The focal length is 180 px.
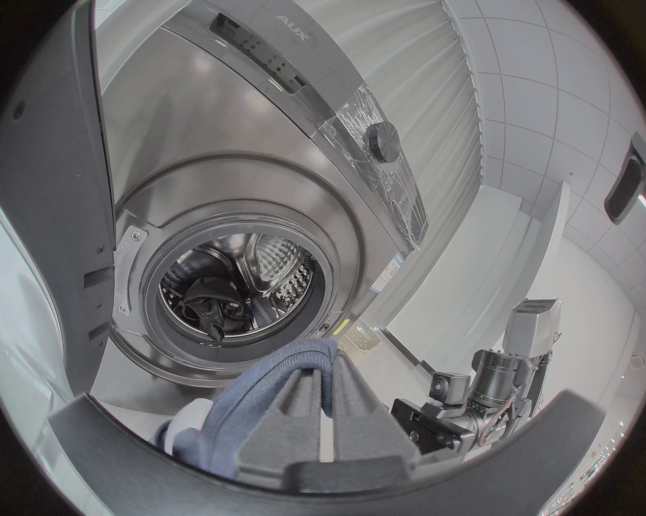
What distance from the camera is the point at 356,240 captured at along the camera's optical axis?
29.6 centimetres

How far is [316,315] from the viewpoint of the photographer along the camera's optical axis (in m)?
0.350

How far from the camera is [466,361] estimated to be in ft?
5.424

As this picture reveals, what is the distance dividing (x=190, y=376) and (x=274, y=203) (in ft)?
1.205

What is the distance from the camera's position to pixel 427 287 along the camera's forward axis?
7.125 feet

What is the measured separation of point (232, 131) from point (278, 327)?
1.292ft

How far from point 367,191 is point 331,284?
0.175 meters

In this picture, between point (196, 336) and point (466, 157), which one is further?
point (466, 157)

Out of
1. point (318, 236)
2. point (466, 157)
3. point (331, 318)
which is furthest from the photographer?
point (466, 157)

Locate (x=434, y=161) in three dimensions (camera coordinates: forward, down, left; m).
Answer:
(1.121, -0.759, -0.877)

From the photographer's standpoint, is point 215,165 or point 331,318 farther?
point 331,318

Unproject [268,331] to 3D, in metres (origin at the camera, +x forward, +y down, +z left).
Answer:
(0.391, 0.178, 0.131)

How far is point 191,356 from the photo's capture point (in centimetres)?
23.7

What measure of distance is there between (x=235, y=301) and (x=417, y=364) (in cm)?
255.6

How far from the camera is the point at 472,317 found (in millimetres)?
1757

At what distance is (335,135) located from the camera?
17.8 centimetres

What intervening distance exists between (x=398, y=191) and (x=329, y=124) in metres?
0.171

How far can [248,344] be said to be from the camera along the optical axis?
359 millimetres

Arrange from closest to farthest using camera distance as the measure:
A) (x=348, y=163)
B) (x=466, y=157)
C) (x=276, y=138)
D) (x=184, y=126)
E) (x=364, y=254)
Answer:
(x=184, y=126) < (x=276, y=138) < (x=348, y=163) < (x=364, y=254) < (x=466, y=157)

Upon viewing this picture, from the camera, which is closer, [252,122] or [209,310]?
[252,122]

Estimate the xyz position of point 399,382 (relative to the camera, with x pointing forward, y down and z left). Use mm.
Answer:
(1303, 1153, -702)

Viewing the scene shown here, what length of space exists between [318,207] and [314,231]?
0.037 metres

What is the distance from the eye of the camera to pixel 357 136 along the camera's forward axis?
7.35 inches
